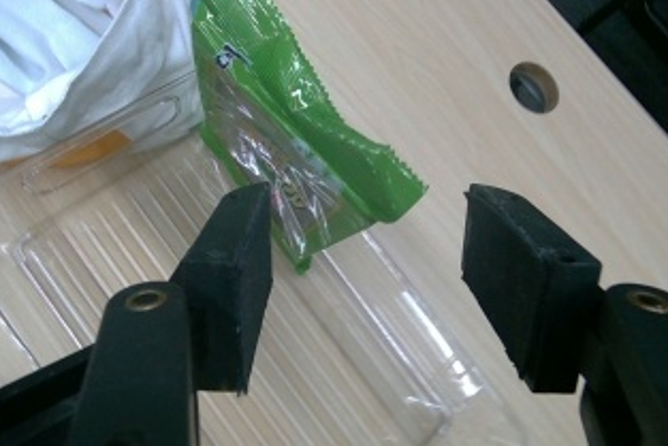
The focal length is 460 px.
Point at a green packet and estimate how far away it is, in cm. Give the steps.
Location: (278, 137)
Edge pixels: (192, 23), (362, 229)
Size in the image = sqrt((362 - 192)**2 + (229 - 23)**2) = 267 px
Real size ~ 10.5 cm
Depth = focal length * real size / size in the image = 460 * 10.5 / 267 = 18.1 cm
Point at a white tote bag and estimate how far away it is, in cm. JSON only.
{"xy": [33, 22], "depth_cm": 28.3}
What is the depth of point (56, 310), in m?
0.26
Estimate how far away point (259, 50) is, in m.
0.18
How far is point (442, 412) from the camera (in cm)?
29.9
